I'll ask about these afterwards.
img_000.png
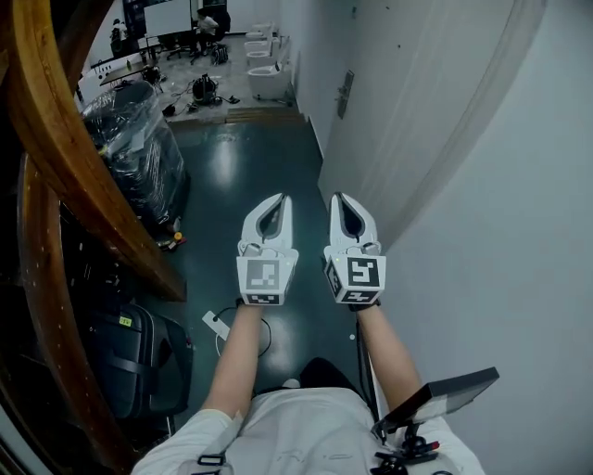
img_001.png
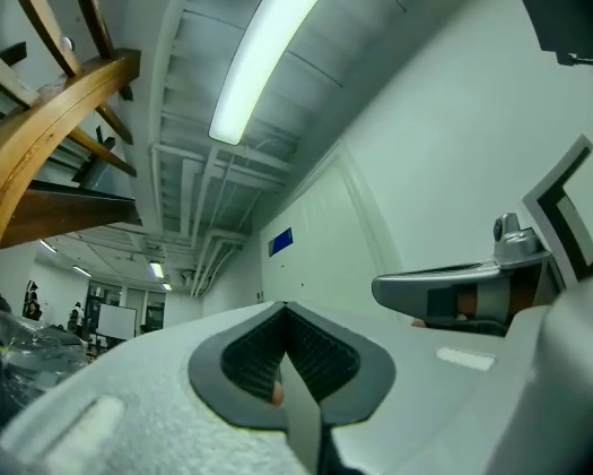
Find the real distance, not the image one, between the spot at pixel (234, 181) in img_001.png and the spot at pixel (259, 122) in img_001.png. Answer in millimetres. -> approx. 477 mm
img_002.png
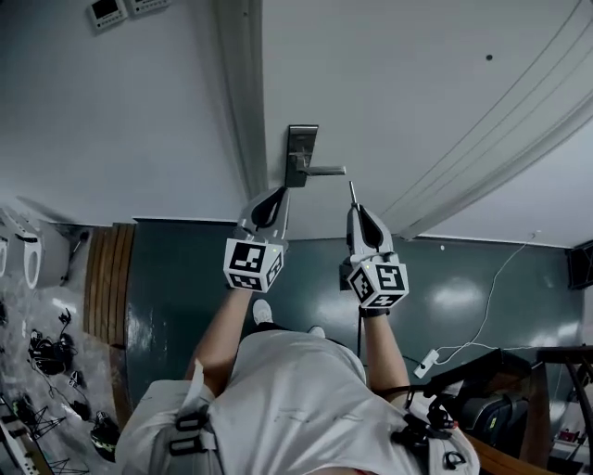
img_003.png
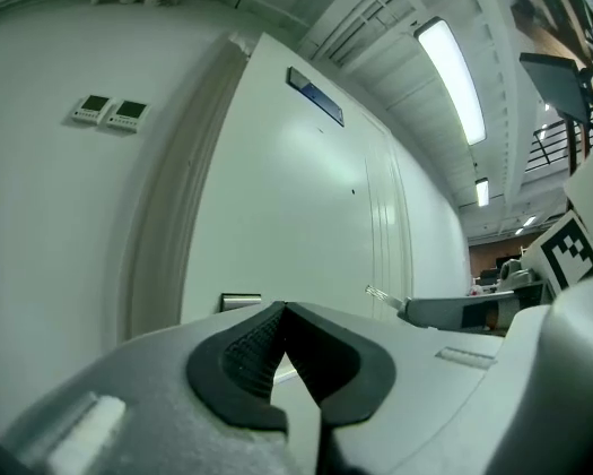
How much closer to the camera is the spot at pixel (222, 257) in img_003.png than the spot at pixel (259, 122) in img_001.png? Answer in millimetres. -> 781 mm
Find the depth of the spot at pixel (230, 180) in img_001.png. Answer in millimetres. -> approx. 1181 mm
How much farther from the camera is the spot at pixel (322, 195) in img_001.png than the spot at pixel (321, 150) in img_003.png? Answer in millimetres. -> 477 mm
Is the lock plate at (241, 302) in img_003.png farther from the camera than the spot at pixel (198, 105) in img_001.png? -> no
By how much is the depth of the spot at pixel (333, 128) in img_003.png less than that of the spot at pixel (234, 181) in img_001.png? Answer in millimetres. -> 704 mm
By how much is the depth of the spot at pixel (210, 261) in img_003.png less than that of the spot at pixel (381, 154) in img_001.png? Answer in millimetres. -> 421 mm
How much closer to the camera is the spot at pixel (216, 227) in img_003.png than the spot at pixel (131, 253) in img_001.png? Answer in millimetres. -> 1920 mm
